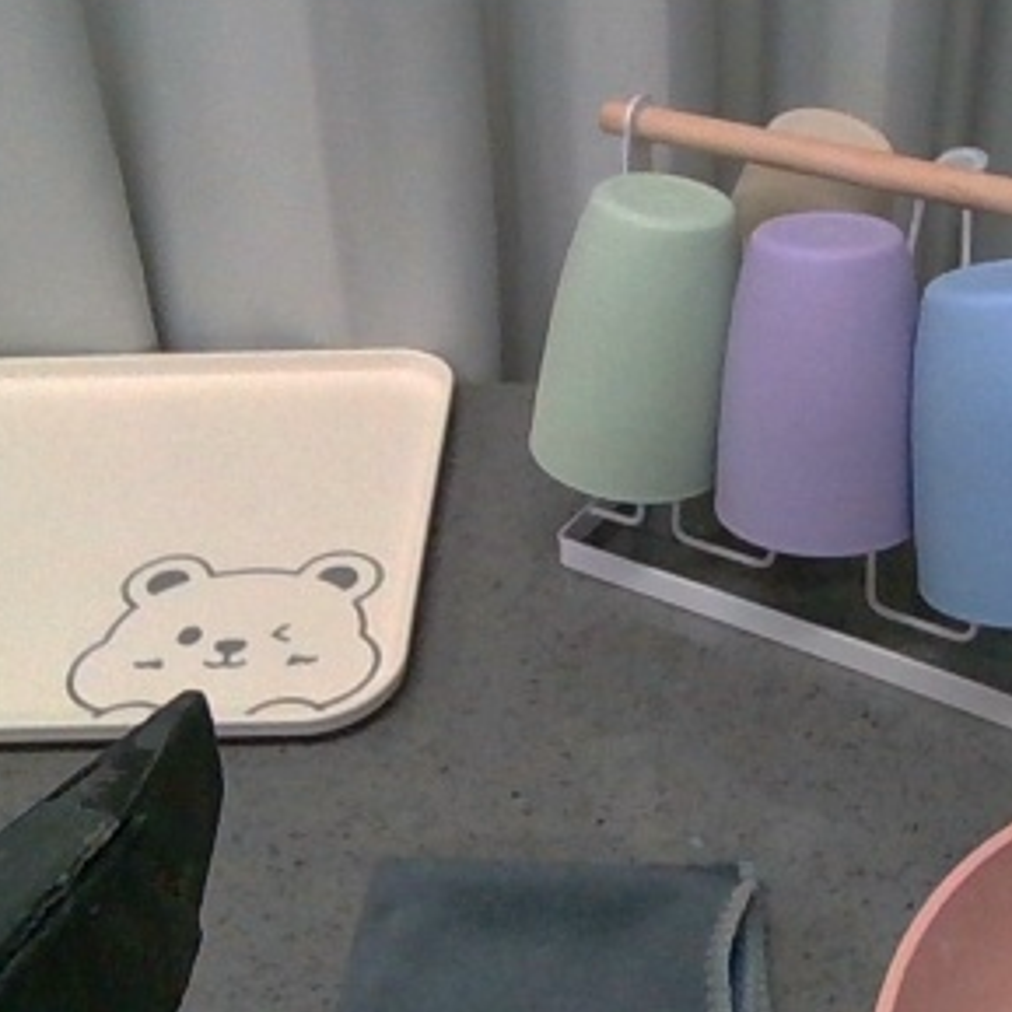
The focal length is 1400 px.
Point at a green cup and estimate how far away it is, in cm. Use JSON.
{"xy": [642, 295], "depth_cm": 48.8}
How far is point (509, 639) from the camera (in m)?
0.543
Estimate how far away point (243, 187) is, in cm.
67.5
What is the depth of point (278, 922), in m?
0.431
